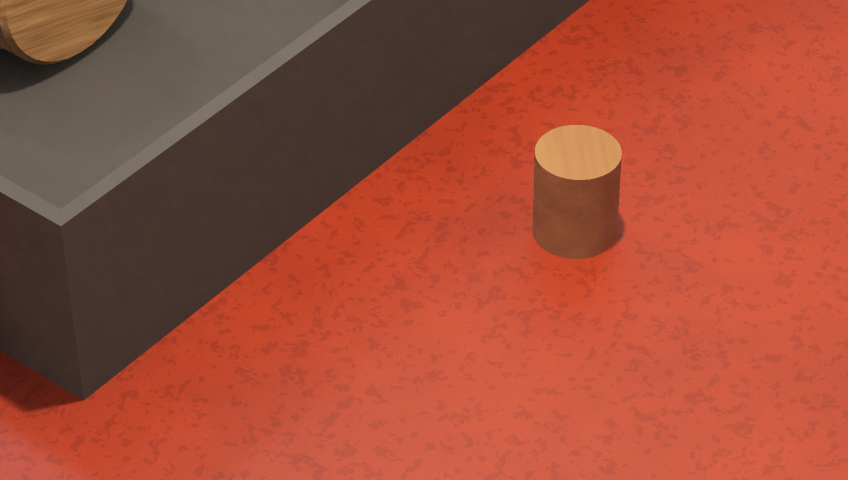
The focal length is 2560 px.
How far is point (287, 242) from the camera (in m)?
0.888
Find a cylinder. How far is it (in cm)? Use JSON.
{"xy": [576, 191], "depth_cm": 86.0}
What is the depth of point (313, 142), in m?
0.876
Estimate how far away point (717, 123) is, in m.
0.936
